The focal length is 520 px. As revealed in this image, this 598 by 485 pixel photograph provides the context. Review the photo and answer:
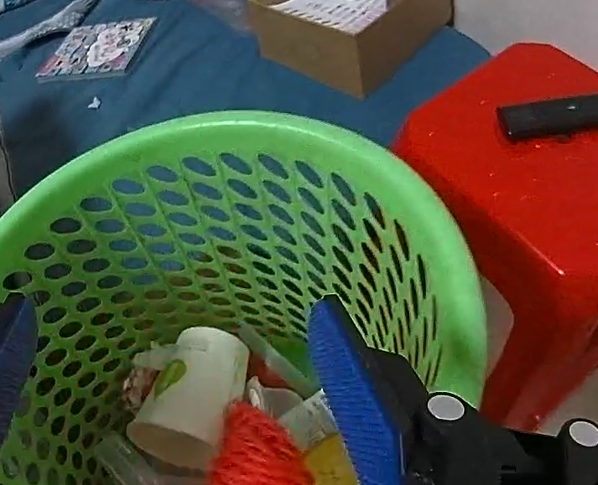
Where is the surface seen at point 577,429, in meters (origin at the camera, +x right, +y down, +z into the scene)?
(0.054, 0.036, 0.083)

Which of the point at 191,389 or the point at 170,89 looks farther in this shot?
the point at 170,89

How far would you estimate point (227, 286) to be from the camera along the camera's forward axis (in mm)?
395

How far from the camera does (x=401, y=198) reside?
0.245 m

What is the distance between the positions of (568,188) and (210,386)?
1.179 ft

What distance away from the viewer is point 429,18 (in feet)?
2.334

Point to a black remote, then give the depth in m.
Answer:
(565, 115), 0.468 m

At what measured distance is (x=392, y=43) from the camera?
26.36 inches

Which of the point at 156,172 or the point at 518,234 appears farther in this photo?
the point at 518,234

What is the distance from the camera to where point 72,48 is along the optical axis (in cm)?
89.5

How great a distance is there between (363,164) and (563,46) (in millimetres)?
542

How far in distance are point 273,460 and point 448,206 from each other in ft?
0.998

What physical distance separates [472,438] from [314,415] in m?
0.283

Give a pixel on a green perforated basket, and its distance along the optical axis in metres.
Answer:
(217, 142), 0.296 metres

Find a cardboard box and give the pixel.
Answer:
(351, 12)

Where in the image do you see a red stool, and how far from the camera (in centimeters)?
(553,184), 44.5 centimeters

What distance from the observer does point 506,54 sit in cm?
56.2

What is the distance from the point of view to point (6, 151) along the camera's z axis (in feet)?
2.487

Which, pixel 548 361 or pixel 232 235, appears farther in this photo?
pixel 548 361

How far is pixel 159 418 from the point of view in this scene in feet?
0.962

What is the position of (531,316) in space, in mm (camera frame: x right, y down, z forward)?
(221, 73, 450)

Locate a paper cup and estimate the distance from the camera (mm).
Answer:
(192, 398), 306 mm
